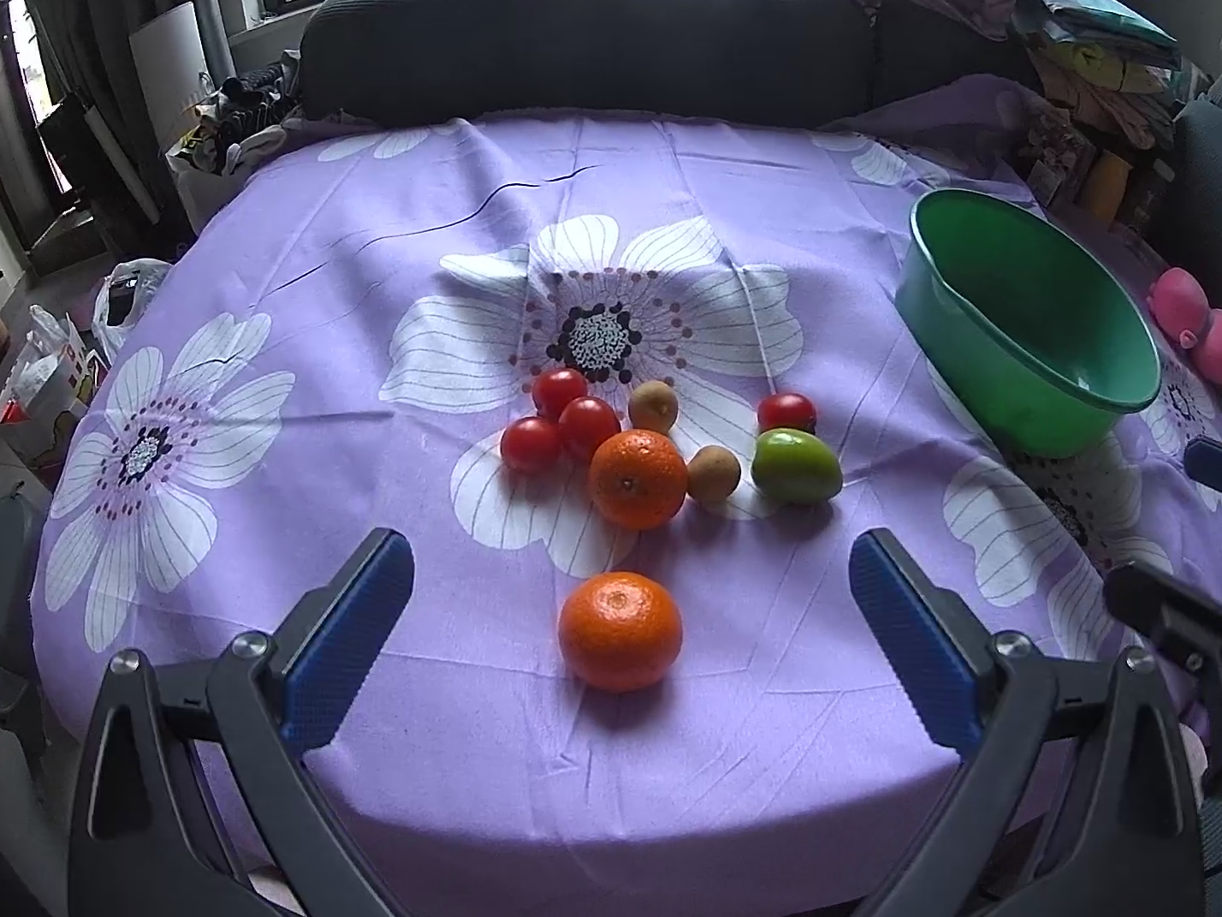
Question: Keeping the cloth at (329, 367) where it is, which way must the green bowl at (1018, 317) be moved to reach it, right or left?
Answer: left

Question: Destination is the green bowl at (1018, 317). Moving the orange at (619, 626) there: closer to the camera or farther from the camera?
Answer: farther

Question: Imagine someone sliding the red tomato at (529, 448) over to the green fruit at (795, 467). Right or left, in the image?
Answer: right

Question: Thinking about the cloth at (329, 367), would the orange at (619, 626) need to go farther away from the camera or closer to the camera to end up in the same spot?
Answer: farther

